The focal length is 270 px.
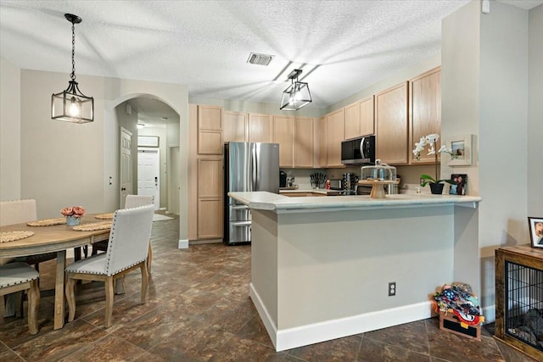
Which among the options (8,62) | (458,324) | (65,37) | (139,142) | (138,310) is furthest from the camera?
(139,142)

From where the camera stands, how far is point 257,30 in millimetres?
2686

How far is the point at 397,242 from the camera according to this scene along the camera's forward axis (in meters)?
2.15

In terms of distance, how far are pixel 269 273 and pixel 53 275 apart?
9.54 feet

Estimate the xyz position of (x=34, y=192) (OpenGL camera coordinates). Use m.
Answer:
(-3.33, -0.15, -3.73)

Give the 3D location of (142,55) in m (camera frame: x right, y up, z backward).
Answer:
(-1.58, 1.55, -3.27)

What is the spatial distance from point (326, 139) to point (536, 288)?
3.58m

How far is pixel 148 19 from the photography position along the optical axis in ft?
8.20

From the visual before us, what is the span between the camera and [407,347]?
187 centimetres

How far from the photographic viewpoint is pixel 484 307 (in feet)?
7.15

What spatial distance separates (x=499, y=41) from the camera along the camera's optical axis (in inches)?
87.0

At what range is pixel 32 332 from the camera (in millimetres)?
2029

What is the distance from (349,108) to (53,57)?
4.18 metres

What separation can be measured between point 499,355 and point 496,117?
5.85 feet

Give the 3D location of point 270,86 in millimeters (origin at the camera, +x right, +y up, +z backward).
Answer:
(-21, 1577, -4449)

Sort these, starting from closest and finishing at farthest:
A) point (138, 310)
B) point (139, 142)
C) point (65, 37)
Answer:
1. point (138, 310)
2. point (65, 37)
3. point (139, 142)

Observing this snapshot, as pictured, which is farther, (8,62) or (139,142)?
(139,142)

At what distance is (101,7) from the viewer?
2.32m

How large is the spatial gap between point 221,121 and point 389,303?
12.4ft

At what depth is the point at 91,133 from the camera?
3.94 metres

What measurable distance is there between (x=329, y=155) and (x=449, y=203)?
3.07 metres

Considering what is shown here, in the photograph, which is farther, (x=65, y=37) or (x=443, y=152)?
(x=65, y=37)
